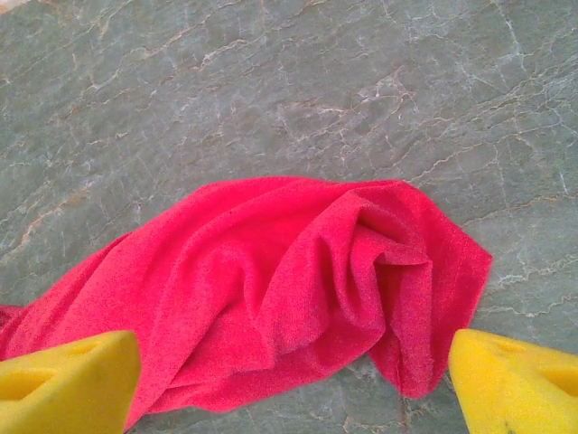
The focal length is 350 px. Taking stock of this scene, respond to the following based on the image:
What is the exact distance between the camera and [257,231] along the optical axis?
0.188 meters

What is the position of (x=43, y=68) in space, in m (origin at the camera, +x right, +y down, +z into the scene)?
(-0.252, -0.148, 0.354)

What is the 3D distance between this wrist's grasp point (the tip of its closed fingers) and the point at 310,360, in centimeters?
8.6

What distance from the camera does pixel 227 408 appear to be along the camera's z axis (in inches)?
7.55

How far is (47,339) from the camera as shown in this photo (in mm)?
225

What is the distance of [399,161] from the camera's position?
19.6cm

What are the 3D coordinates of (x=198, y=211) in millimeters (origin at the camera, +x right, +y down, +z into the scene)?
(-55, -2, 207)

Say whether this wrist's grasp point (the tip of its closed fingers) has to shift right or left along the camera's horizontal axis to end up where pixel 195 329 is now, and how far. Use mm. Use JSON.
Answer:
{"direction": "left", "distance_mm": 50}

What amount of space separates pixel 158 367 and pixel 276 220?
98 millimetres

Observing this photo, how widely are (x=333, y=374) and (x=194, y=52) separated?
9.88 inches

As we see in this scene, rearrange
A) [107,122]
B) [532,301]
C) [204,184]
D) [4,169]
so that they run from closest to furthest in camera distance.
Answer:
1. [532,301]
2. [204,184]
3. [107,122]
4. [4,169]

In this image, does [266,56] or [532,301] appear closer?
[532,301]

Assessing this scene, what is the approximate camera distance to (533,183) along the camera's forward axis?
0.556 feet

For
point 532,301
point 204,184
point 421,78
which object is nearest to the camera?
point 532,301

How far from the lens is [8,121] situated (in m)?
0.356

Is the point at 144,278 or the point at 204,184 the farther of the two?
the point at 204,184

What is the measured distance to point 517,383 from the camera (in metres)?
0.067

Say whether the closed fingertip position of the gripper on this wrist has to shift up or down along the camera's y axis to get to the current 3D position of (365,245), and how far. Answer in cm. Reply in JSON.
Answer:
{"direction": "up", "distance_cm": 2.3}

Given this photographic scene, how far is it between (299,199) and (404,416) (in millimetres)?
117

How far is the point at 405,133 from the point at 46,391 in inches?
7.48

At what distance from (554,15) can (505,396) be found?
8.00 inches

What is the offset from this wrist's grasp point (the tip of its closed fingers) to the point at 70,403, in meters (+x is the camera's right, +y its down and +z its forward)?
(-0.043, 0.001, -0.026)

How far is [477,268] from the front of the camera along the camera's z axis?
0.168 meters

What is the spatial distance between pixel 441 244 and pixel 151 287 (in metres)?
0.160

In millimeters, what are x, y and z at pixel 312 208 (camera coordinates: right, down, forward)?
(10, -3, 185)

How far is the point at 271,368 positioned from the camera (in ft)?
0.572
